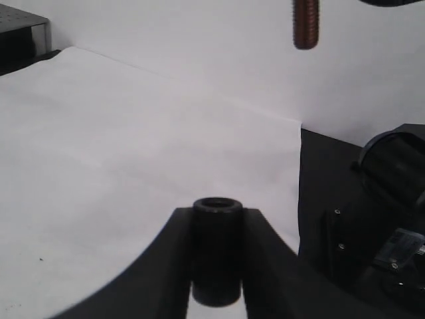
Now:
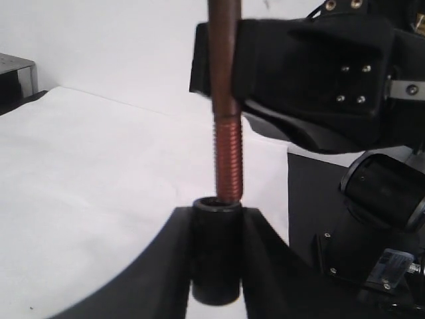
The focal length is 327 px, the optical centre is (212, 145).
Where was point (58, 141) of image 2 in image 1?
[71, 101]
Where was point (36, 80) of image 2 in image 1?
[50, 39]
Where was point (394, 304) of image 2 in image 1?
[401, 283]
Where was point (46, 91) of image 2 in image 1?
[59, 50]
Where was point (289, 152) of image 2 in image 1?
[303, 128]
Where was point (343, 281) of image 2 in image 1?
[350, 257]
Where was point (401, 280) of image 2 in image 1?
[409, 260]
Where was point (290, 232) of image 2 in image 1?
[299, 207]
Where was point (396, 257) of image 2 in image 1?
[407, 237]
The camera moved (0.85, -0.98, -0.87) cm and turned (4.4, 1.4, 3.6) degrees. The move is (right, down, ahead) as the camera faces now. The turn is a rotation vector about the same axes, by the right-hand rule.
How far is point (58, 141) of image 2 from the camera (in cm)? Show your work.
In image 1: (71, 101)
Lens distortion: small
Without the rotation = (71, 101) rotated by (-4.4, -1.4, -3.6) degrees = (61, 135)
Disparity in y = 135 − 141 = -6 px, too small to triangulate
Depth ≈ 58.3 cm
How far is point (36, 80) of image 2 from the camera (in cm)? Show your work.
In image 1: (50, 39)
Lens distortion: small
Without the rotation = (50, 39) rotated by (-4.4, -1.4, -3.6) degrees = (38, 75)
Disparity in y = 75 − 80 = -5 px, too small to triangulate
Depth ≈ 76.1 cm
